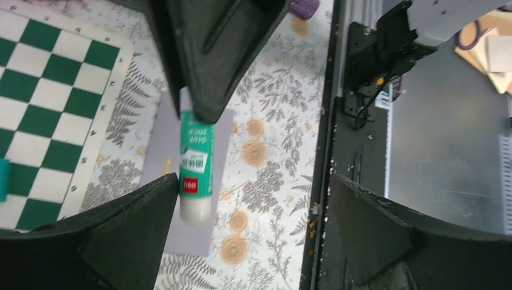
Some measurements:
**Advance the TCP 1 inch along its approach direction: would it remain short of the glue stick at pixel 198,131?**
Nope

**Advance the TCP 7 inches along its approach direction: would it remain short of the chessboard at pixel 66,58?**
Yep

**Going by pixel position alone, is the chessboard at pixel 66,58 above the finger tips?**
Yep

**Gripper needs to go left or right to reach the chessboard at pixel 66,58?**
Left

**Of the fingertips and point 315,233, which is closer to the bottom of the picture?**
Point 315,233

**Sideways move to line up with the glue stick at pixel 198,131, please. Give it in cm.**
Left 2.8 centimetres

